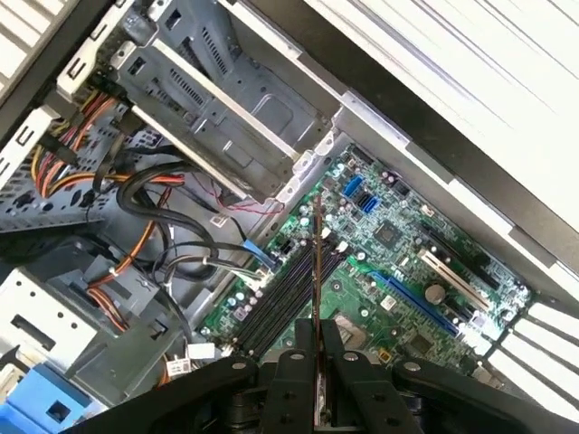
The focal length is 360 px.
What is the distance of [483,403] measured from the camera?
3.51 inches

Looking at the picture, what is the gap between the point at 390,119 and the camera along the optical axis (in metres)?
0.191

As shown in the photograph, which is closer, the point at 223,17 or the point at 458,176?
the point at 458,176

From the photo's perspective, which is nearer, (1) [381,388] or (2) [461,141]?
(1) [381,388]

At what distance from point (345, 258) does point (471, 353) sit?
0.167m

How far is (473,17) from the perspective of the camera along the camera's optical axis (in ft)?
1.152

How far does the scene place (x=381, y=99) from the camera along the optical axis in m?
0.190

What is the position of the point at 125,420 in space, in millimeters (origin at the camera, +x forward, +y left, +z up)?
(81, 38, -46)

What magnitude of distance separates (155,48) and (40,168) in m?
0.099

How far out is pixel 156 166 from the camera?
0.249 m

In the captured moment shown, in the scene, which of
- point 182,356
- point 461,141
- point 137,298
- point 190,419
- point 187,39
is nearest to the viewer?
point 190,419

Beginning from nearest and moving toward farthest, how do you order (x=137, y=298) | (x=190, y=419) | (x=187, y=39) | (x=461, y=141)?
(x=190, y=419) → (x=461, y=141) → (x=187, y=39) → (x=137, y=298)

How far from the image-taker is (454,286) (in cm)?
34.4

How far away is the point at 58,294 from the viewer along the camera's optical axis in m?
0.215

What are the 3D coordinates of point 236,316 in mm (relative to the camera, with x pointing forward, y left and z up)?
(353, 53, -95)

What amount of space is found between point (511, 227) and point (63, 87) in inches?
10.27

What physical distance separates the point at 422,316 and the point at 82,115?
0.335 metres

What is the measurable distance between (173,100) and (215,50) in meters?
0.054

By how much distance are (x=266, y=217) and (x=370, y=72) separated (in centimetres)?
19.9

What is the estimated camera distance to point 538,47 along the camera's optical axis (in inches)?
13.93

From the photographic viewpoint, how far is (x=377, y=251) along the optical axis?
1.161 ft

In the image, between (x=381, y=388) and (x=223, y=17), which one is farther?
(x=223, y=17)

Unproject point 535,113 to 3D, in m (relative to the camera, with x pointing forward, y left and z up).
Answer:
(0.358, -0.248, 0.109)
